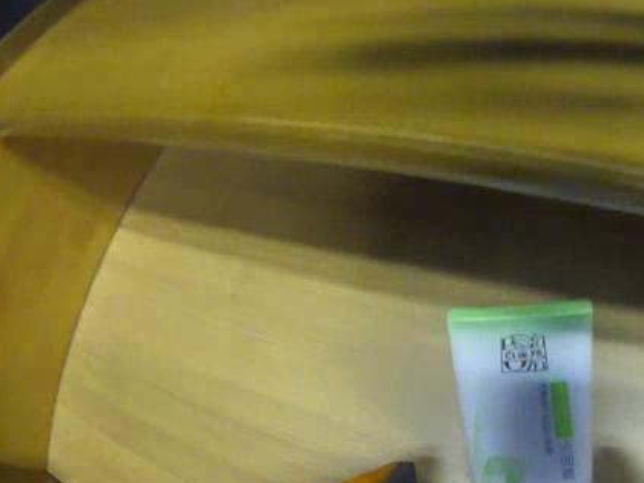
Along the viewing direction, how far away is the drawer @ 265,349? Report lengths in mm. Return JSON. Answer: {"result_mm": 226}
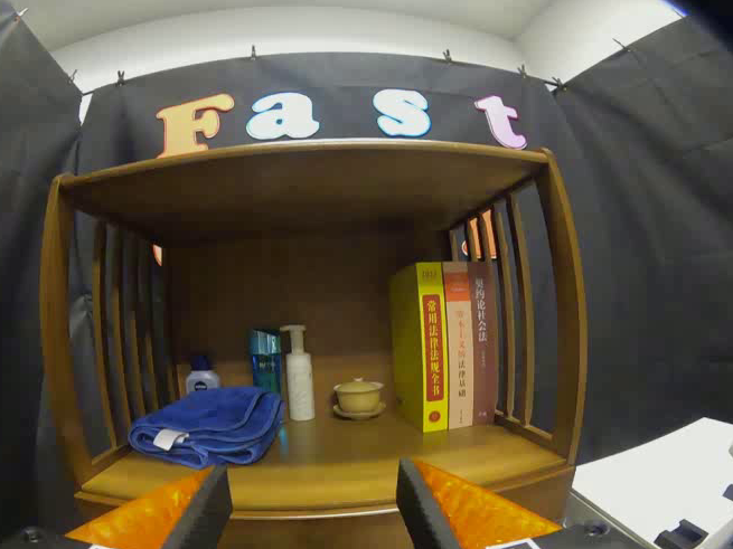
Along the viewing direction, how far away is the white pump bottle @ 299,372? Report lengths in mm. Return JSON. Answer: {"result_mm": 596}
